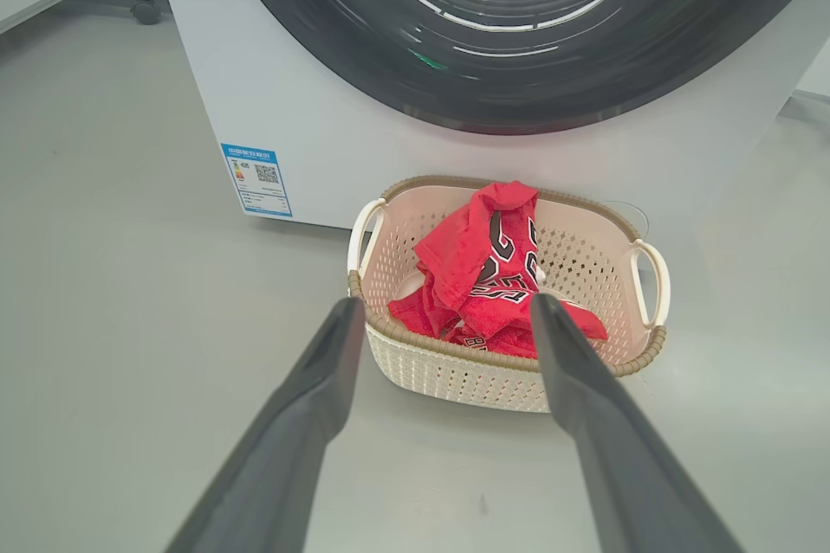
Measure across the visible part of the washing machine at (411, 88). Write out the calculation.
Real size: about 55.1 cm
Edges: (198, 88), (794, 88)
Apparent size = 794 - 198 = 596 px
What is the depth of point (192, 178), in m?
0.597
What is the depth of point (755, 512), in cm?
43.5
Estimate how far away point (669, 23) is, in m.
0.315
